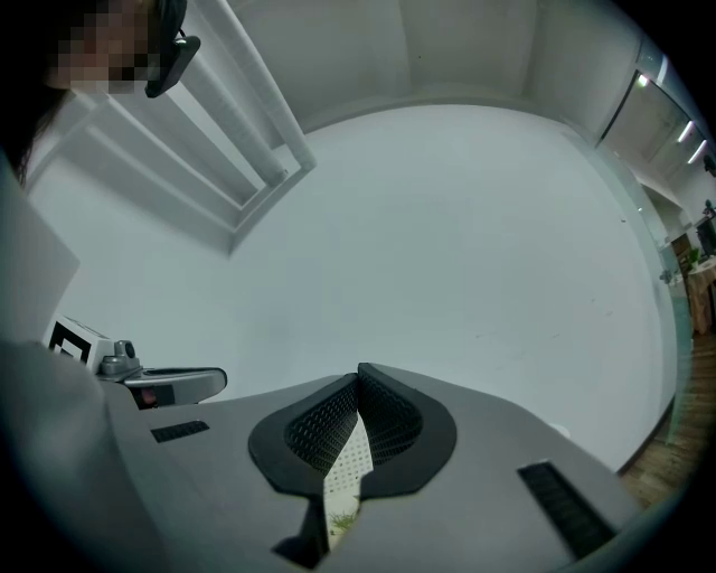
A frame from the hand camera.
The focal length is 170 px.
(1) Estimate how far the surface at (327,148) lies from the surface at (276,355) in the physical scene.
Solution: ~1.131 meters.
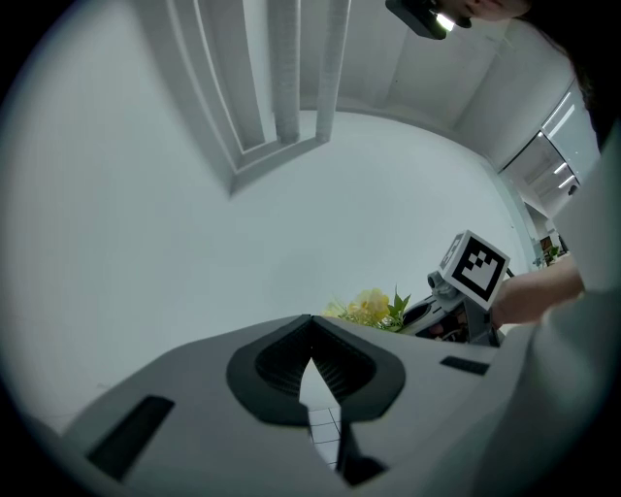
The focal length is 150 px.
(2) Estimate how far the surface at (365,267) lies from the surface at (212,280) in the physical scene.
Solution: ~0.595 meters.
